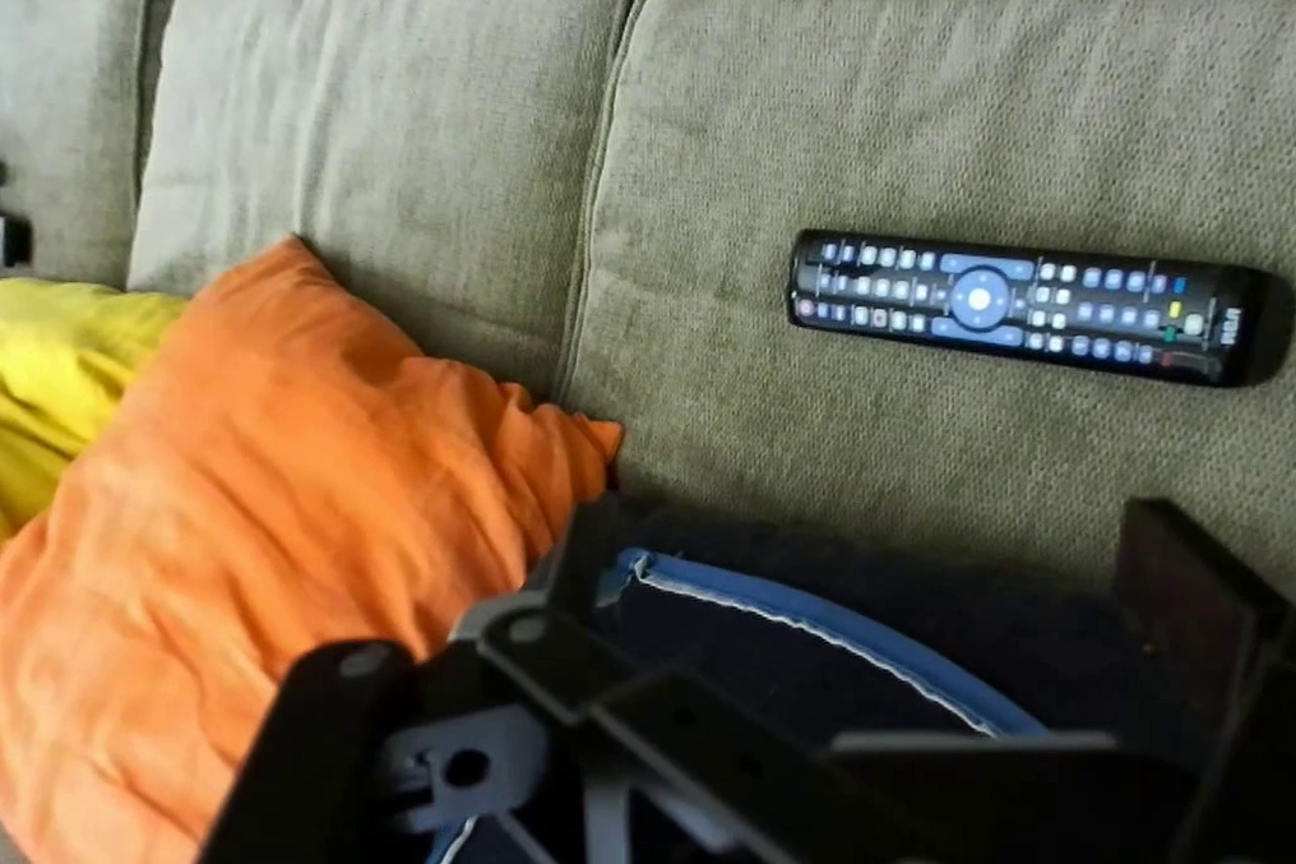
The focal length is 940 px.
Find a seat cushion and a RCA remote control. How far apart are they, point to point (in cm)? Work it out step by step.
Seat cushion: at (1134, 102), depth ≈ 37.9 cm
RCA remote control: at (1141, 317), depth ≈ 35.9 cm
Offset in the image plane ≈ 8.9 cm
Depth offset = 37.9 - 35.9 = 2.0 cm
Total distance = √(offset in the image plane² + depth offset²) = √(8.9² + 2.0²) = 9.1 cm
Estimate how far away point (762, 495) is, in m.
0.489
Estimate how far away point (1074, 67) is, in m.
0.395
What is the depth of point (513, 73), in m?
0.560
